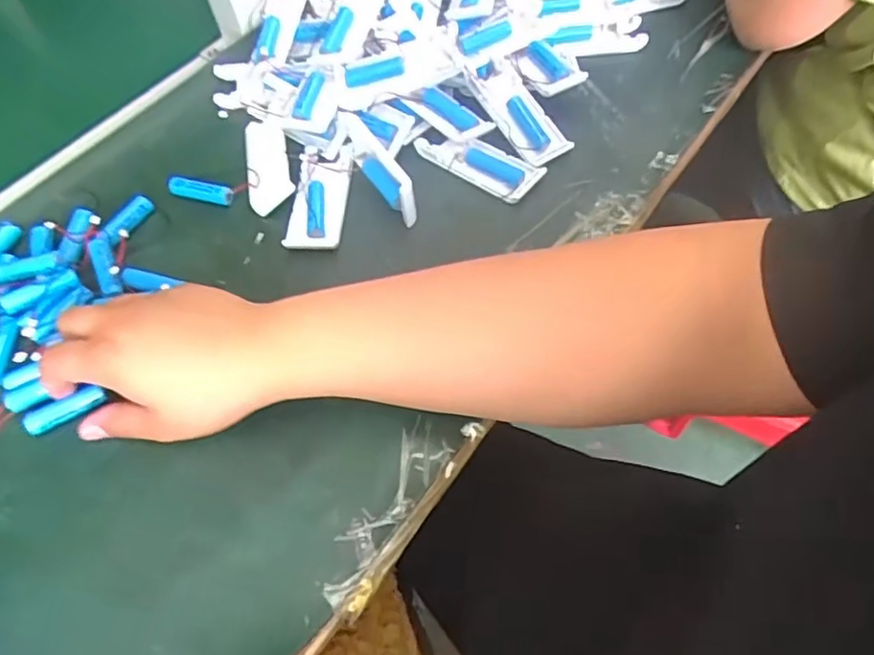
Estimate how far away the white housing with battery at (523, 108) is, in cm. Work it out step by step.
Edges: (480, 66), (553, 159)
Actual span ≈ 9.7 cm
Span in pixels = sqrt((553 - 480)^2 + (159 - 66)^2) = 118 px
Focal length ≈ 620 px
Distance = focal length * actual span / span in pixels = 620 * 9.7 / 118 = 51.0 cm
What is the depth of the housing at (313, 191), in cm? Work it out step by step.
Edges: (344, 146), (323, 249)
Actual span ≈ 8.2 cm
Span in pixels = sqrt((344 - 323)^2 + (249 - 146)^2) = 105 px
Distance = focal length * actual span / span in pixels = 620 * 8.2 / 105 = 48.4 cm
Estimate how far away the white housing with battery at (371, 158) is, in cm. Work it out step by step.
Edges: (338, 115), (416, 212)
Actual span ≈ 9.8 cm
Span in pixels = sqrt((416 - 338)^2 + (212 - 115)^2) = 124 px
Distance = focal length * actual span / span in pixels = 620 * 9.8 / 124 = 49.0 cm
